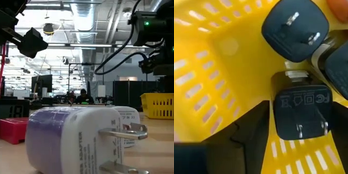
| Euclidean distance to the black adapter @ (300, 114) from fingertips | 2 cm |
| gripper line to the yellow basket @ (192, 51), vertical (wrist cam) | 4 cm up |
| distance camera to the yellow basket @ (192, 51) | 10 cm |
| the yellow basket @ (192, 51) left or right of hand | left |
